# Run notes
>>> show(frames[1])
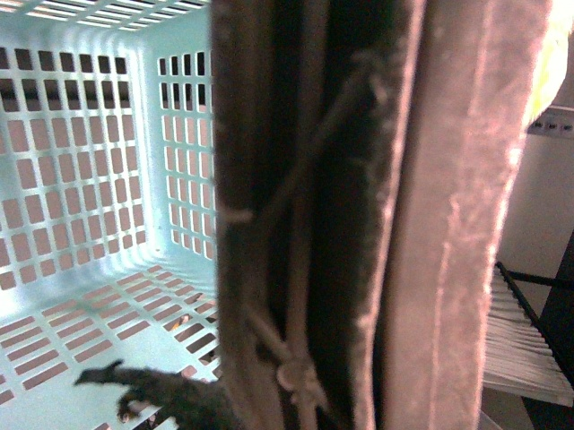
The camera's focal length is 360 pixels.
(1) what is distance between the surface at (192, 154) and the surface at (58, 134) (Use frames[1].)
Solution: around 4.2 inches
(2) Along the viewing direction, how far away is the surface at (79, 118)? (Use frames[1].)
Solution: around 11.9 inches
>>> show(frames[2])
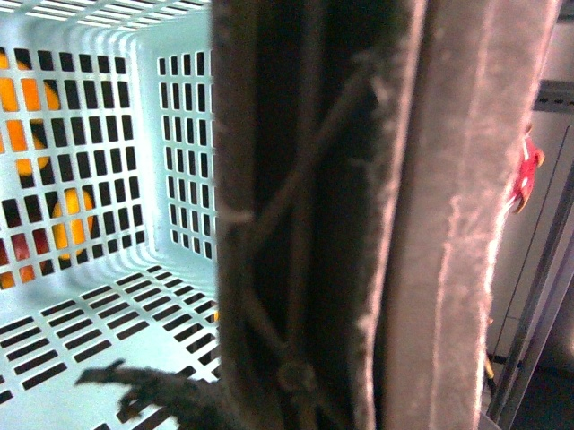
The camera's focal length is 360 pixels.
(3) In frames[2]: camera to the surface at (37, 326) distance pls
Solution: around 10.9 inches
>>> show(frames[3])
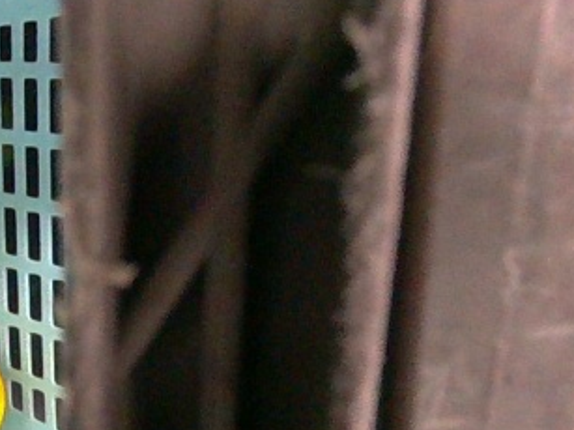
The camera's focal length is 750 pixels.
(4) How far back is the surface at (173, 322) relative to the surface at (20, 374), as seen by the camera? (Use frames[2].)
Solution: around 2.2 inches
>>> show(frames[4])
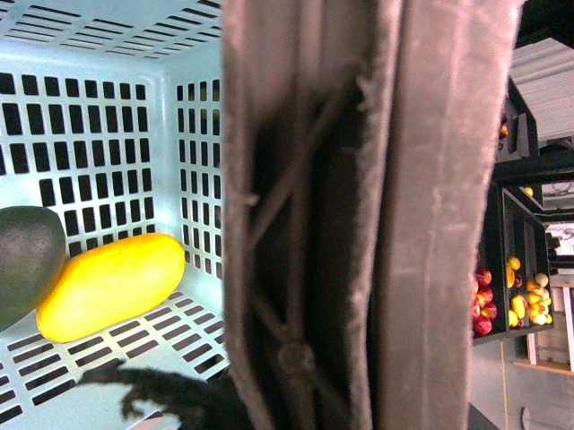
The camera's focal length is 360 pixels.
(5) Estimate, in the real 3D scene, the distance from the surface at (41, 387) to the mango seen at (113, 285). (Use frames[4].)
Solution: around 3.0 inches
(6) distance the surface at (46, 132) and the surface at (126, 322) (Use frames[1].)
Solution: around 6.5 inches
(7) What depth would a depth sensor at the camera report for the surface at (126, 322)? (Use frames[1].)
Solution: around 10.9 inches
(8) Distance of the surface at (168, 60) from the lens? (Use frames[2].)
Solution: around 12.1 inches
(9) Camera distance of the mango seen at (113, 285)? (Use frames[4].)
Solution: around 10.7 inches
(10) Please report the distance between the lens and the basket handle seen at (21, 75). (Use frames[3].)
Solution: around 11.4 inches
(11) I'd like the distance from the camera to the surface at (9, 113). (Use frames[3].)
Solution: around 11.9 inches
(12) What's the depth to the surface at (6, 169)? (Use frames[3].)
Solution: around 12.1 inches
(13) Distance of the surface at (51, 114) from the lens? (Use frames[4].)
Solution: around 10.2 inches
